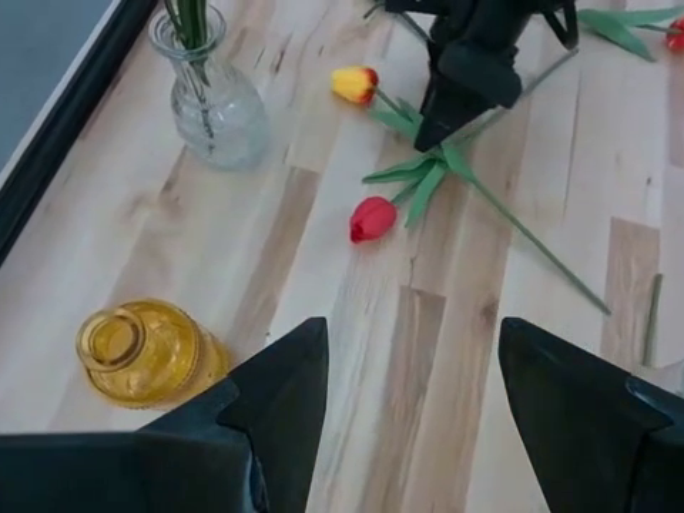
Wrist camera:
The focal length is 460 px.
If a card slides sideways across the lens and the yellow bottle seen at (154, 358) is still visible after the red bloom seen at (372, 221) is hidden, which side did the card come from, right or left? Right
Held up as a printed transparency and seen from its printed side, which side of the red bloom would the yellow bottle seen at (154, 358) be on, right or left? Left
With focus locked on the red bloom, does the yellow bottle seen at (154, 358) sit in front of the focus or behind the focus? In front of the focus
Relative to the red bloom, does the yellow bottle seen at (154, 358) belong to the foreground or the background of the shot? The foreground
